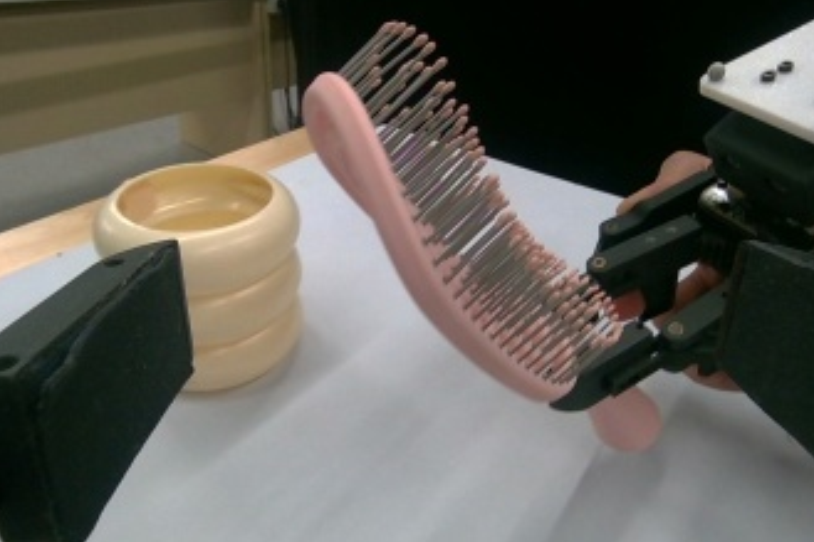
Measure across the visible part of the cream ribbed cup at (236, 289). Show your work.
Physical size ≈ 12.7 cm
Opposite edges: (159, 169), (281, 358)
Size in pixels = sqrt((281 - 159)^2 + (358 - 169)^2) = 225 px
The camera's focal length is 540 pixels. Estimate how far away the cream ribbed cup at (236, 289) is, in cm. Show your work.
Depth = focal length * physical size / size in pixels = 540 * 12.7 / 225 = 30.5 cm
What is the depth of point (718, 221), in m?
0.207
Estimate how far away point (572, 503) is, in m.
0.250
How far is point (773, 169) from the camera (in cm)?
17.4
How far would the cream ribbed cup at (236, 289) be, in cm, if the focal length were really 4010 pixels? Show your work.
Depth = focal length * physical size / size in pixels = 4010 * 12.7 / 225 = 226.3 cm
